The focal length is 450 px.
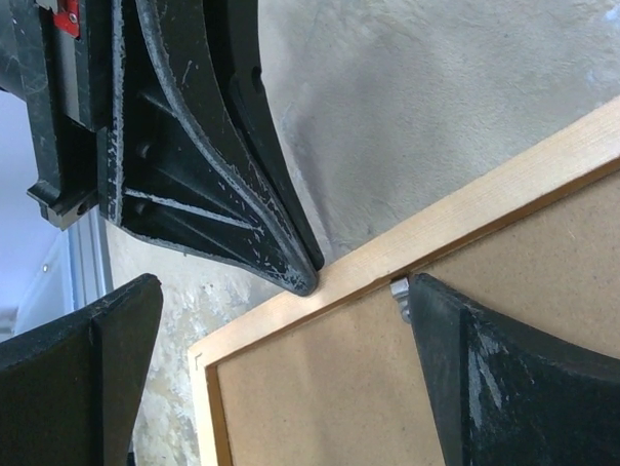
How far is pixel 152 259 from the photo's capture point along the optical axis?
0.325m

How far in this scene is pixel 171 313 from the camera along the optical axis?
29.4 centimetres

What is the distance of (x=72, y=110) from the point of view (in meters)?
0.123

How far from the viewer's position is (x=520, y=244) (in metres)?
0.134

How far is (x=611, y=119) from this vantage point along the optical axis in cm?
11.6

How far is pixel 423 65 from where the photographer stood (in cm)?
18.0

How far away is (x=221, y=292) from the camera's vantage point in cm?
25.7

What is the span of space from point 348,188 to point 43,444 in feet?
0.492

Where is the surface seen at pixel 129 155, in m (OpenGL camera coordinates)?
(-0.059, 0.025, -0.142)

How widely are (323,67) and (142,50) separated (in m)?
0.121

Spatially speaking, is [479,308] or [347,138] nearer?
[479,308]

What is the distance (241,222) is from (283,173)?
0.075 ft

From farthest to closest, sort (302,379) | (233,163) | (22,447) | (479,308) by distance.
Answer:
(302,379) > (233,163) > (479,308) > (22,447)

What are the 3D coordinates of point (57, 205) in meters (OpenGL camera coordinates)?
(-0.086, 0.009, -0.146)

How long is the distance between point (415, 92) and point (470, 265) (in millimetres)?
76

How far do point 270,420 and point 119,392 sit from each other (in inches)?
4.09

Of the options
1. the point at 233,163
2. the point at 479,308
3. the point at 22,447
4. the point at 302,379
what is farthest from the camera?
the point at 302,379

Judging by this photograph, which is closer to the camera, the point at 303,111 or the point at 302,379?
the point at 302,379

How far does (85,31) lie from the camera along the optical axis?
103mm

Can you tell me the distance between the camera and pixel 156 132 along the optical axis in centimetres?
14.7

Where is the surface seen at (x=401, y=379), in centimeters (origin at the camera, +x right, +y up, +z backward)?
(3.2, -5.1, -15.7)

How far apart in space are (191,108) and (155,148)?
0.038 m

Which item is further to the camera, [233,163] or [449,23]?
[449,23]
